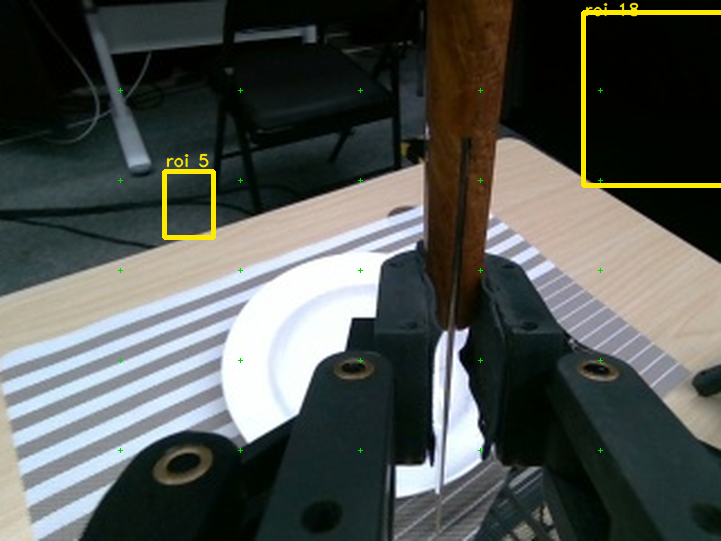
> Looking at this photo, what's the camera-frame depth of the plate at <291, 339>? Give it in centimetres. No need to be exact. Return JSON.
{"value_cm": 38}
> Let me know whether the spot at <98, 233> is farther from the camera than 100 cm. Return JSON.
{"value": true}
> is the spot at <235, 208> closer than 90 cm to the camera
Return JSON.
{"value": false}
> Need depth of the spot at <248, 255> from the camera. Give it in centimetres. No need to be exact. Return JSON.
{"value_cm": 47}
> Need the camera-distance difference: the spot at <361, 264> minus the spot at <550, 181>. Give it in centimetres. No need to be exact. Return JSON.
{"value_cm": -17}
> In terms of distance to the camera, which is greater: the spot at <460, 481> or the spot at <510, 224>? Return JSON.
{"value": "spot at <510, 224>"}
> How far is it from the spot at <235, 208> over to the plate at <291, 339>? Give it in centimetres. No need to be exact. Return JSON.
{"value_cm": 124}
